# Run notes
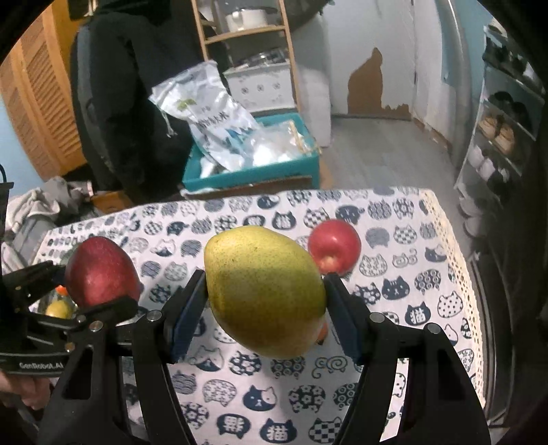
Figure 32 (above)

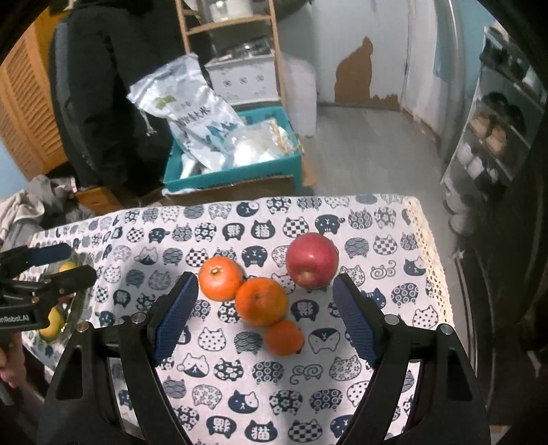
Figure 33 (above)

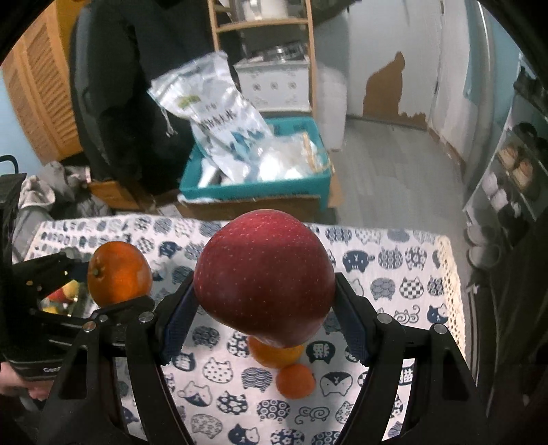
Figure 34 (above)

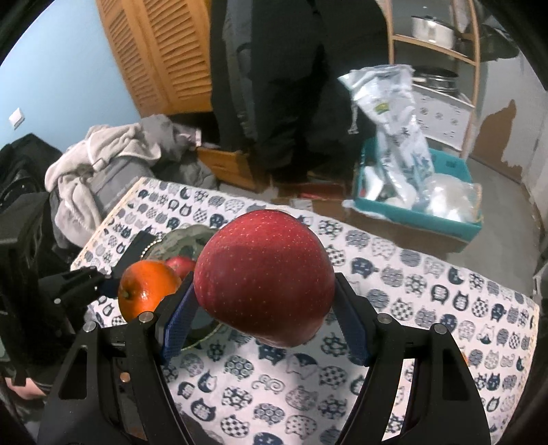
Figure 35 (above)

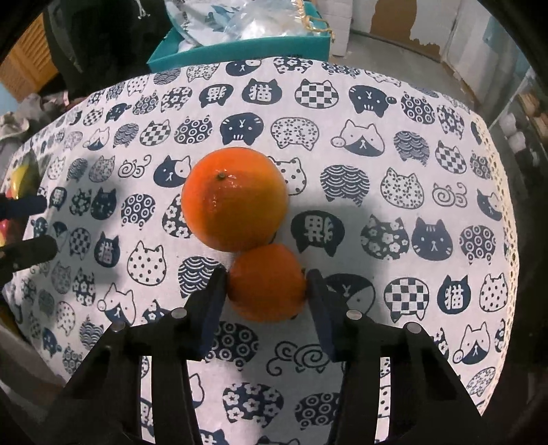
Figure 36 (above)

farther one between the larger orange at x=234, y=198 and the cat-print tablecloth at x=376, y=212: cat-print tablecloth
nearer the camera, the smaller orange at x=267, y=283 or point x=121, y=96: smaller orange at x=267, y=283
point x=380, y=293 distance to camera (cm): 13
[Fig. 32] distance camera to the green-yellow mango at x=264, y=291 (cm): 9
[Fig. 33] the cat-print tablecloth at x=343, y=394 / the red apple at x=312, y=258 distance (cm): 19
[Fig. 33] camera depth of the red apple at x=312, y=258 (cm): 25
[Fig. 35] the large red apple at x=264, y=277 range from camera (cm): 8
